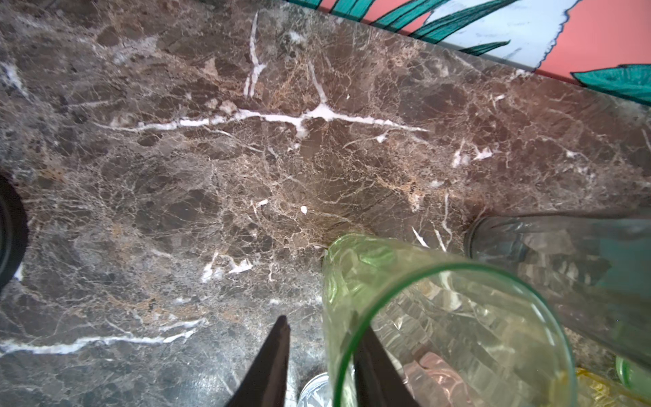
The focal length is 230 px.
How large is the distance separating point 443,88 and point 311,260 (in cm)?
20.0

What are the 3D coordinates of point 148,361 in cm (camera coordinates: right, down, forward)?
(-14.5, 13.1, 19.5)

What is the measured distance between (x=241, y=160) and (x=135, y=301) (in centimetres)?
14.4

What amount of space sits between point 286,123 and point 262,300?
0.150 metres

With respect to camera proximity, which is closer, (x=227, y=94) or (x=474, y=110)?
(x=227, y=94)

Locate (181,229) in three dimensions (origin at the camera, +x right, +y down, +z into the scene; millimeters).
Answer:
(-119, 27, 198)

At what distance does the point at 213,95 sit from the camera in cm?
20.2

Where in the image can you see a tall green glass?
[440,317]

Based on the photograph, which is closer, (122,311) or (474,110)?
(122,311)

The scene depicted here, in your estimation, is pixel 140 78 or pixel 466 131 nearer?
pixel 140 78

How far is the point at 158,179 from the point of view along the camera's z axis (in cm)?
19.7

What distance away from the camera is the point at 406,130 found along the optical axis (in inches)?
8.58

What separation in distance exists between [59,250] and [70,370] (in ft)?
0.307

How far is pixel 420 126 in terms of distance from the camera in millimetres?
219

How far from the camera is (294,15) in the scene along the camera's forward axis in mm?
209

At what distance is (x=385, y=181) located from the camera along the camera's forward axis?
0.216 meters

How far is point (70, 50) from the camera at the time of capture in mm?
191

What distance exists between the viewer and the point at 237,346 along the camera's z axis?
20.2cm
